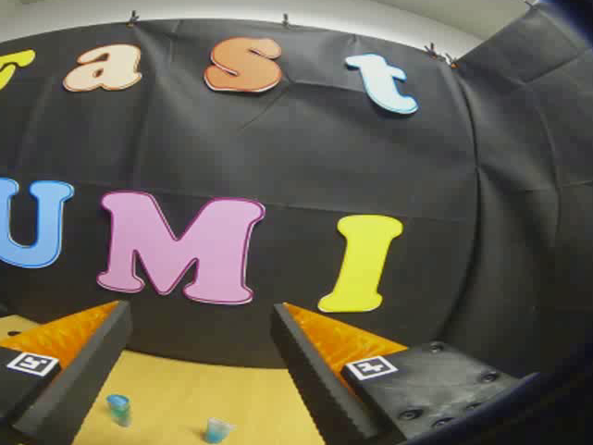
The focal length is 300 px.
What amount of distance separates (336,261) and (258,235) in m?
0.21

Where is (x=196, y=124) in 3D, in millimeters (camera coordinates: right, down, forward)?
(-227, -264, 626)

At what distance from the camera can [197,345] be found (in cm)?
69.4

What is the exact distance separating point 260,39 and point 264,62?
0.10m

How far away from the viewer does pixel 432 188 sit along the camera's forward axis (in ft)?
2.47

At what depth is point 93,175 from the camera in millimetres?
603

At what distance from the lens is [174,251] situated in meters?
0.65

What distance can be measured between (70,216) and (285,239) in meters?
0.57

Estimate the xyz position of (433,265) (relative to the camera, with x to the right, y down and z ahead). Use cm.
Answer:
(40.5, 14.2, 78.1)

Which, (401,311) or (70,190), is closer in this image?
(70,190)

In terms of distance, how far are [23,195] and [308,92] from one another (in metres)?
0.84

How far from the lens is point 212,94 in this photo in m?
0.64

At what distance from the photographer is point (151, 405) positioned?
51.5cm

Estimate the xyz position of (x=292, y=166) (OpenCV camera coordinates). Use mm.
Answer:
(-6, -145, 677)

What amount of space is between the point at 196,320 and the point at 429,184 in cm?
73.3

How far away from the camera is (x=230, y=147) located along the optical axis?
0.65m

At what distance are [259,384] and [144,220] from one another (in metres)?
0.62

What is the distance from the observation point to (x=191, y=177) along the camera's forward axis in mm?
638

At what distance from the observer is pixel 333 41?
684mm
